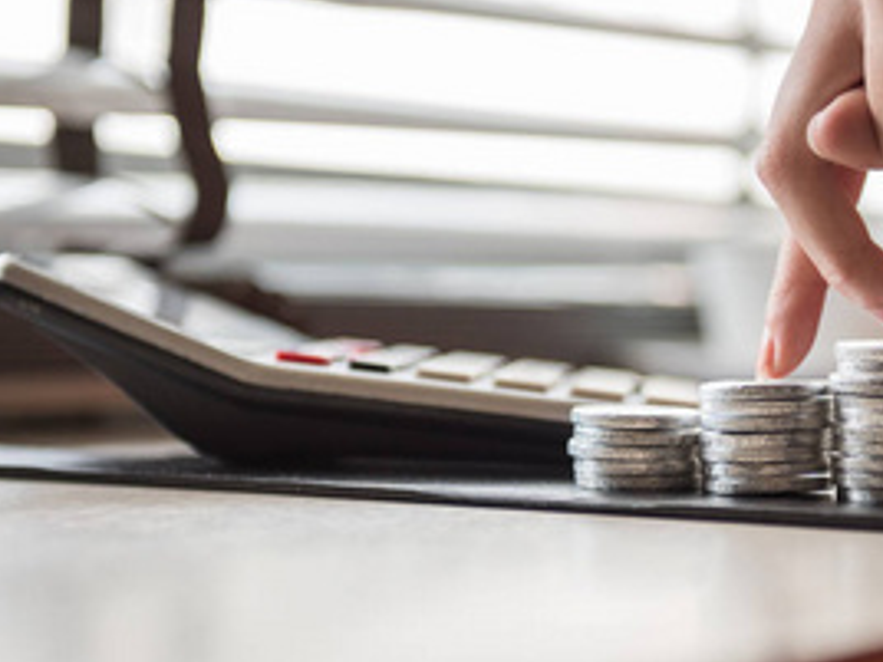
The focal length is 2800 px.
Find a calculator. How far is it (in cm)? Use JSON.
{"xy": [308, 373], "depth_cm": 55.5}
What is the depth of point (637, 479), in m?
0.53
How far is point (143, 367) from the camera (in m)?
0.56
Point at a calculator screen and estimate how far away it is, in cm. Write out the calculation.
Position in the image: (169, 304)
Endpoints: (41, 265), (298, 340)
Span in pixels = √((298 - 41)² + (340 - 265)²) = 268 px
Real span ≈ 5.6 cm
Depth = focal length · real span / span in pixels = 2800 · 5.6 / 268 = 58.5 cm
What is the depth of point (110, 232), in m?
0.73
